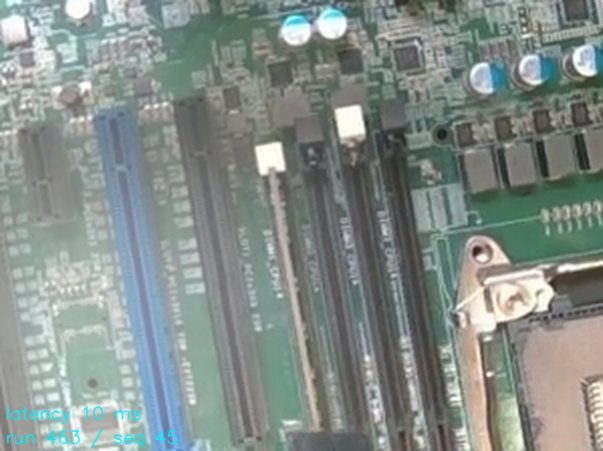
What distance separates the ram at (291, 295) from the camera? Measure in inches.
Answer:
8.2 inches.
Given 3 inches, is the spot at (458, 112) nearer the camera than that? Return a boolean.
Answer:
False
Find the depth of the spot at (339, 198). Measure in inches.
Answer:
8.3 inches.
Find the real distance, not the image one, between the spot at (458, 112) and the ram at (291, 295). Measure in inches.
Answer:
2.6 inches.
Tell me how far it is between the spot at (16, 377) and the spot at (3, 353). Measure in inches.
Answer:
0.3 inches.
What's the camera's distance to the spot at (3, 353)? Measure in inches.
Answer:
8.1 inches.
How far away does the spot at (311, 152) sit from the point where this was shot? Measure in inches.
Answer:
7.7 inches.
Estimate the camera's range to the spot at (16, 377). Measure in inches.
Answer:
8.2 inches.
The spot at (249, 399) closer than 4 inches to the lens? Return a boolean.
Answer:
False
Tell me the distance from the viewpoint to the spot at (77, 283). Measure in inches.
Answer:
8.3 inches.
